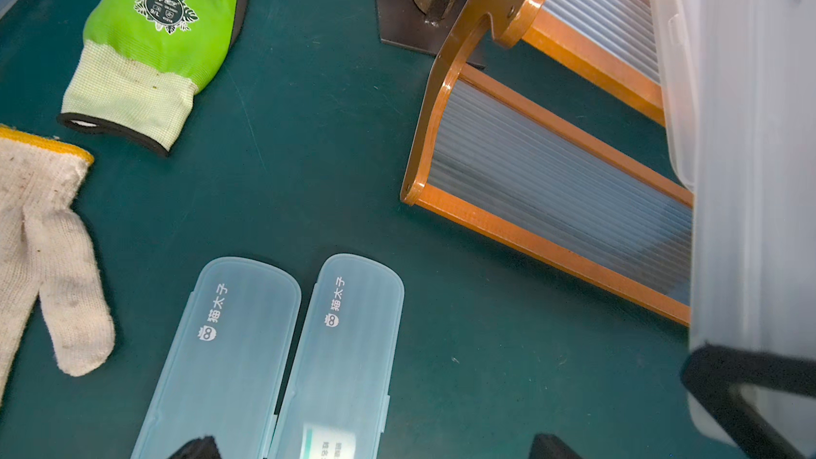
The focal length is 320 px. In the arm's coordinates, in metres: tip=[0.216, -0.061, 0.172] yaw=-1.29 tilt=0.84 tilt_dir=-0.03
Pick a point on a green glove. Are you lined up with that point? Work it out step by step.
Green glove: at (164, 24)
Spot straight below the gripper: (309, 393)
Error right in the picture ≈ -0.134 m
Error up in the picture ≈ 0.264 m
Picture right, in the arm's axes = (cos(yaw), sin(yaw)) = (cos(-1.29), sin(-1.29)) = (0.277, -0.961)
Picture up, in the arm's axes = (-sin(yaw), cos(yaw)) = (0.961, 0.277)
Move = error right · picture right + error up · picture up = -0.134 · (0.277, -0.961) + 0.264 · (0.961, 0.277) = (0.217, 0.202) m
New position = tip + move = (0.216, -0.061) + (0.217, 0.202) = (0.433, 0.141) m
Length of the move = √(0.217² + 0.202²) = 0.296 m
Lined up (within 0.02 m)? 0.296 ≥ 0.02, so no
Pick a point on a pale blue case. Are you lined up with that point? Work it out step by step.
Pale blue case: at (218, 385)
Spot straight below the gripper: (309, 393)
Error right in the picture ≈ -0.060 m
Error up in the picture ≈ 0.006 m
Picture right, in the arm's axes = (cos(yaw), sin(yaw)) = (cos(-1.29), sin(-1.29)) = (0.277, -0.961)
Picture up, in the arm's axes = (-sin(yaw), cos(yaw)) = (0.961, 0.277)
Move = error right · picture right + error up · picture up = -0.060 · (0.277, -0.961) + 0.006 · (0.961, 0.277) = (-0.011, 0.059) m
New position = tip + move = (0.216, -0.061) + (-0.011, 0.059) = (0.205, -0.002) m
Length of the move = √((-0.011)² + 0.059²) = 0.060 m
Lined up (within 0.02 m)? 0.060 ≥ 0.02, so no
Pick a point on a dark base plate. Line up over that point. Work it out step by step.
Dark base plate: at (405, 30)
Spot straight below the gripper: (309, 393)
Error right in the picture ≈ 0.087 m
Error up in the picture ≈ 0.354 m
Picture right, in the arm's axes = (cos(yaw), sin(yaw)) = (cos(-1.29), sin(-1.29)) = (0.277, -0.961)
Picture up, in the arm's axes = (-sin(yaw), cos(yaw)) = (0.961, 0.277)
Move = error right · picture right + error up · picture up = 0.087 · (0.277, -0.961) + 0.354 · (0.961, 0.277) = (0.364, 0.014) m
New position = tip + move = (0.216, -0.061) + (0.364, 0.014) = (0.580, -0.047) m
Length of the move = √(0.364² + 0.014²) = 0.364 m
Already lined up (within 0.02 m)? 0.364 ≥ 0.02, so no
